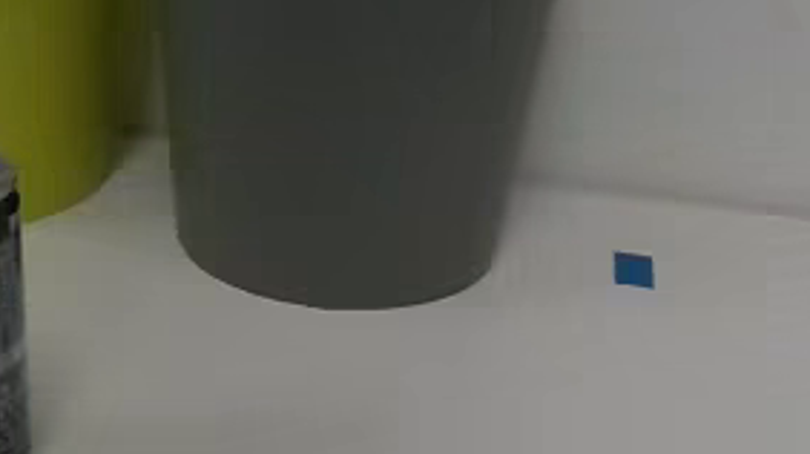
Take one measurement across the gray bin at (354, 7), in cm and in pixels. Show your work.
True span ≈ 16.0 cm
Opposite edges: (161, 14), (539, 44)
Span in the image = sqrt((539 - 161)^2 + (44 - 14)^2) = 379 px
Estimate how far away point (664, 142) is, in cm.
63.7
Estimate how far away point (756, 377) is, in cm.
46.3
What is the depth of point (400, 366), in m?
0.450
